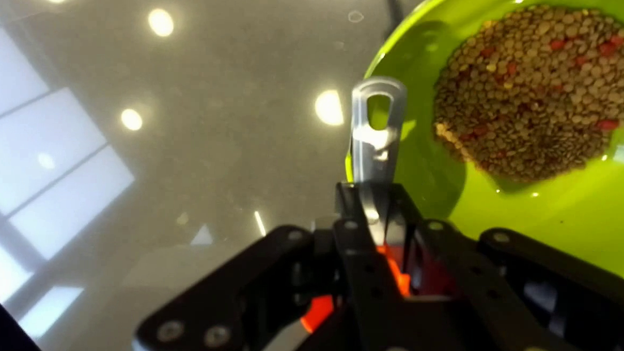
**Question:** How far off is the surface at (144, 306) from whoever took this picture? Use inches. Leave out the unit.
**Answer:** 21.2

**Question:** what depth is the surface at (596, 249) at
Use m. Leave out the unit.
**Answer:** 0.252

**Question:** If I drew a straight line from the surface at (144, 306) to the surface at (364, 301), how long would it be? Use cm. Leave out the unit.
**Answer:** 53.6

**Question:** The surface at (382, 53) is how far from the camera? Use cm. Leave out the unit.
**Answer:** 18.6

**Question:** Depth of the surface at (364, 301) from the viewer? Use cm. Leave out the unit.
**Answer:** 8.6

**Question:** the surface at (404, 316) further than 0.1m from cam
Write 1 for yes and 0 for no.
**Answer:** 0

